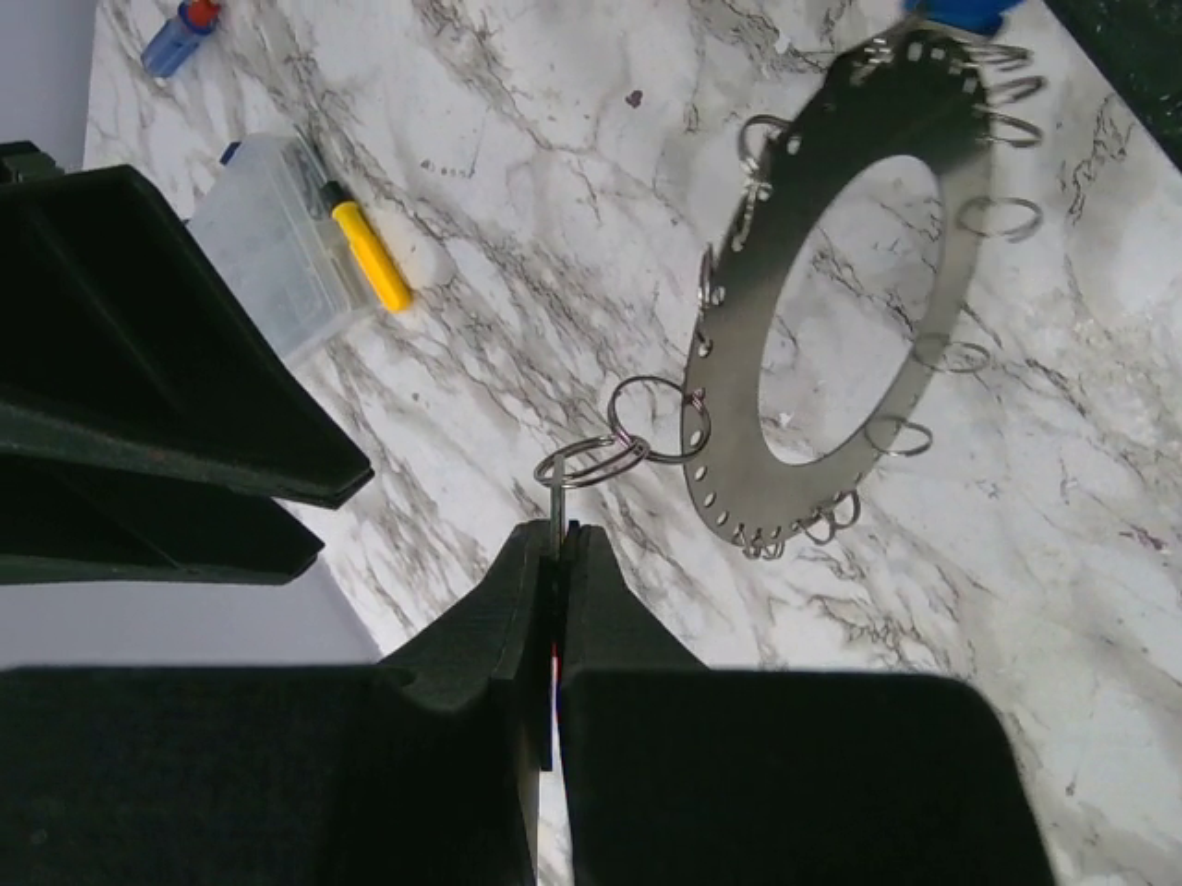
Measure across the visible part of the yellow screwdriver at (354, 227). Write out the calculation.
True span ≈ 14.8 cm
Endpoints: (297, 132), (404, 309)
Span in the image = √((404 - 297)² + (309 - 132)²) = 207 px
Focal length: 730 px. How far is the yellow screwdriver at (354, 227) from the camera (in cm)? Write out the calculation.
Distance from the camera = focal length · true span / span in the image = 730 · 14.8 / 207 = 52.2 cm
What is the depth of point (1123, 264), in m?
0.257
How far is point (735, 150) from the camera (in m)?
0.327
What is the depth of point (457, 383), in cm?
50.3
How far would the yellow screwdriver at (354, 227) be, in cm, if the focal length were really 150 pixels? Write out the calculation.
Distance from the camera = focal length · true span / span in the image = 150 · 14.8 / 207 = 10.7 cm
